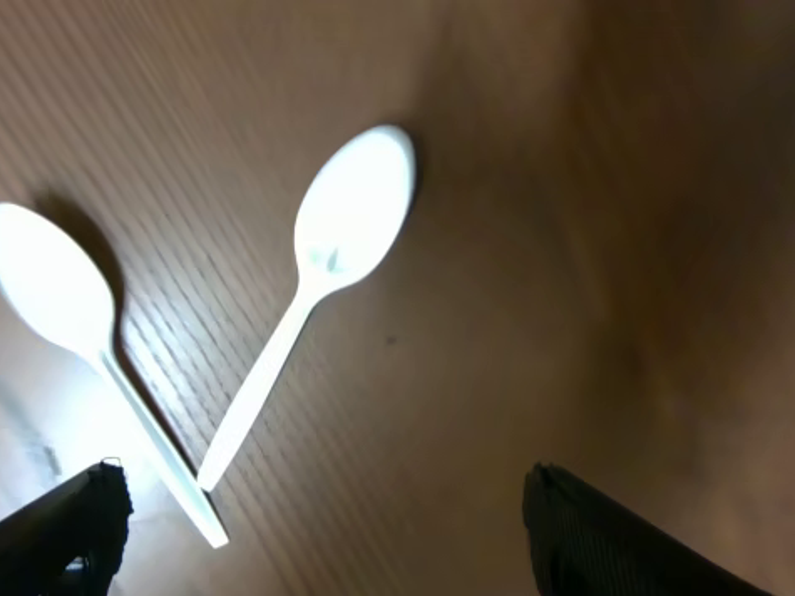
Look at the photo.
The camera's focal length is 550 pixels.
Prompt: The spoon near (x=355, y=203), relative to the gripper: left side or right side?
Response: right

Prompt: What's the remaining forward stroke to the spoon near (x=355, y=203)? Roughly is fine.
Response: 5 in

